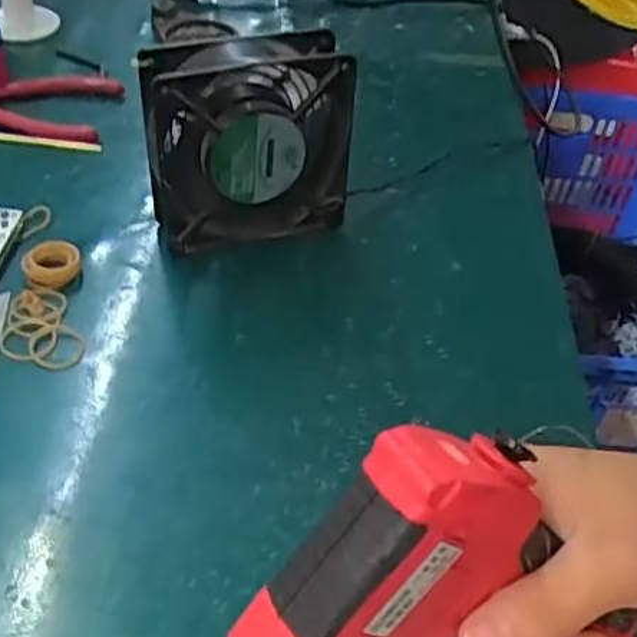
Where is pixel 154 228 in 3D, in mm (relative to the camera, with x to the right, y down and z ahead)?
(-107, -58, 530)

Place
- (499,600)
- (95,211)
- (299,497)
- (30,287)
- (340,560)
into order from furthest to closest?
1. (95,211)
2. (30,287)
3. (299,497)
4. (499,600)
5. (340,560)

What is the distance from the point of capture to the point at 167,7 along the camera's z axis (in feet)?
2.436

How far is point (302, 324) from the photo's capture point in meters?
0.478

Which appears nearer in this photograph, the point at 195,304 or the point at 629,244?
the point at 195,304

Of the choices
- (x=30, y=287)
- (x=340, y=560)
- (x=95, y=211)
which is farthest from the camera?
(x=95, y=211)

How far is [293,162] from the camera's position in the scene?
49.9 cm

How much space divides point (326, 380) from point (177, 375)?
82mm

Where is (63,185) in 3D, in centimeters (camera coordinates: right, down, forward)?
(-17.5, -9.1, 56.0)

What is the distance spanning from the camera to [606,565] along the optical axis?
0.229 m

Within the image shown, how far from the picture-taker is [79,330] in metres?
0.462

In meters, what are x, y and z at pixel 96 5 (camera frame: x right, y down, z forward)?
(-0.215, -0.303, 0.801)

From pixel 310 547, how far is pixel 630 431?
0.860 m

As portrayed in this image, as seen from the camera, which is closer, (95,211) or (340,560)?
(340,560)

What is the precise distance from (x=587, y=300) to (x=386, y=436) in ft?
4.508

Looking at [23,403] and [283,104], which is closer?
[23,403]

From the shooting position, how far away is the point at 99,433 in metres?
0.409

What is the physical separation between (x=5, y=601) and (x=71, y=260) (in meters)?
0.221

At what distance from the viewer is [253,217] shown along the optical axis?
1.694 ft

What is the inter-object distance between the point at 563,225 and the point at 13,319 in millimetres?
1219

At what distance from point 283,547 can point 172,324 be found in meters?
0.161

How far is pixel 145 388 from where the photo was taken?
16.92 inches

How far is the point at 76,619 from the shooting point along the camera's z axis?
0.334 m
